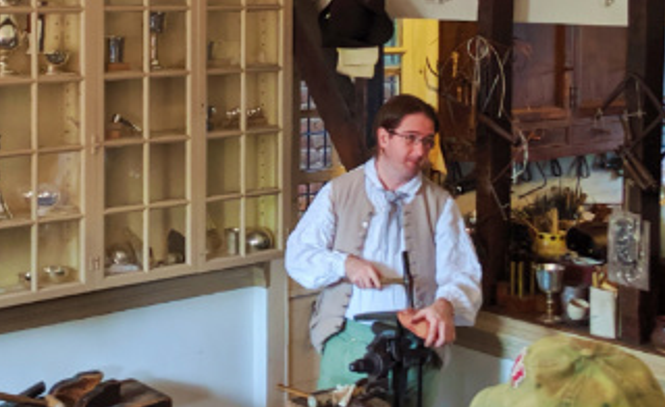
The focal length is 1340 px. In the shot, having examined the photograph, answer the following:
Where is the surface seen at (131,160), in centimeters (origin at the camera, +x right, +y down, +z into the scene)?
(-86, -18, 567)

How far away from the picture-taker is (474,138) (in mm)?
5607

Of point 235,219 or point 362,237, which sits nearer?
point 362,237

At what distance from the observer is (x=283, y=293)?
6.31 meters

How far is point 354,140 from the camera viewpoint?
6171 mm

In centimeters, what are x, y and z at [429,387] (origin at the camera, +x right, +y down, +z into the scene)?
(36, 69, 509)

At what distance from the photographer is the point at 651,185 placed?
5.01 meters

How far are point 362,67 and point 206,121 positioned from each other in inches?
29.9

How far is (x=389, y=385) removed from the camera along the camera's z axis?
4.64 meters

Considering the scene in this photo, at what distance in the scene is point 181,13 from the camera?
575 centimetres

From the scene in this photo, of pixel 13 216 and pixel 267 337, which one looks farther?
pixel 267 337

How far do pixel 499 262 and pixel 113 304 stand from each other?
1635mm

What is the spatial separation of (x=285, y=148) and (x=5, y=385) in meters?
1.66

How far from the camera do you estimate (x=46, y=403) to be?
5073 millimetres

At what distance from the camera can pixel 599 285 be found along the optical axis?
5.21m

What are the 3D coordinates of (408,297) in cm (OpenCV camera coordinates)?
(28, 35, 501)

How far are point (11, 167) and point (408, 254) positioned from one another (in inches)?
64.2

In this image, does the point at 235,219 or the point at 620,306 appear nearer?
the point at 620,306

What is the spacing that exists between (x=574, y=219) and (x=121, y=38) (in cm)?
236

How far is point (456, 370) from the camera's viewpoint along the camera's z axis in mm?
5775

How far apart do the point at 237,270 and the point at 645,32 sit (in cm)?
221
